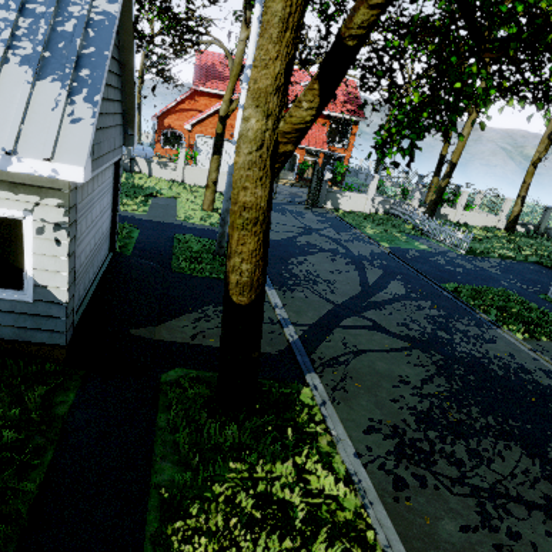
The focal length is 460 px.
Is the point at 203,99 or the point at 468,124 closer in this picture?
the point at 468,124

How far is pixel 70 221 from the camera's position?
21.6 ft

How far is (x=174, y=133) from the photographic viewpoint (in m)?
41.5

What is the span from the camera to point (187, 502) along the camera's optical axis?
195 inches

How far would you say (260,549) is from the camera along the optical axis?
4.54 m

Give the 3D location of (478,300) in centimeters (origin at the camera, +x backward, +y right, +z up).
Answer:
(-1647, 688, -93)

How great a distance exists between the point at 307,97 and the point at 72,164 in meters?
3.06

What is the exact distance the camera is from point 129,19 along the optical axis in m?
9.28

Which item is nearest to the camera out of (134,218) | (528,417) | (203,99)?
(528,417)

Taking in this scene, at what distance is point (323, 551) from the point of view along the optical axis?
190 inches

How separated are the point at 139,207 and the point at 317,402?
47.1 feet

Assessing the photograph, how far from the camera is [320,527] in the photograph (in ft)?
17.3

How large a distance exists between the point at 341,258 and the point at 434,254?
6.32 meters

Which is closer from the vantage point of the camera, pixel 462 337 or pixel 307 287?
pixel 462 337

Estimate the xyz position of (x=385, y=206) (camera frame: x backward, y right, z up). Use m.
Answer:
(-32.92, 7.36, 4.61)

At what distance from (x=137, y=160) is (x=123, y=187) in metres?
6.49

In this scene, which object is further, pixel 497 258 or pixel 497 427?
pixel 497 258

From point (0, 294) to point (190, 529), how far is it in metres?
4.59

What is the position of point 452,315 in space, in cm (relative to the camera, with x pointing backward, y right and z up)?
(-1455, 535, -130)

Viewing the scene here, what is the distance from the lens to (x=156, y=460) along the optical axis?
5623 mm

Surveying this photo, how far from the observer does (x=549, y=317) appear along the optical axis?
15676mm

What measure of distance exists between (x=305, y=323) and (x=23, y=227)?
277 inches

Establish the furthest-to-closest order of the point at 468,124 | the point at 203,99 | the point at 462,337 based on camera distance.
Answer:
1. the point at 203,99
2. the point at 468,124
3. the point at 462,337
